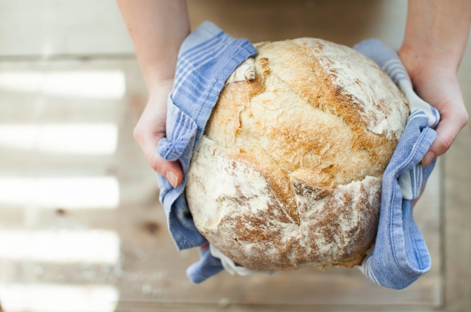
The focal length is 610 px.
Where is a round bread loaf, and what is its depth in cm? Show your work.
Position in the image: (297, 157)
Endpoints: (244, 266), (348, 47)
Size in pixels = √((348 − 244)² + (266 − 47)²) = 242 px
Real size ≈ 24.0 cm
Depth = focal length × real size / size in pixels = 610 × 24.0 / 242 = 60.5 cm
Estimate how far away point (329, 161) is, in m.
0.598
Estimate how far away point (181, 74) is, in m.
0.644
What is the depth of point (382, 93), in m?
0.620
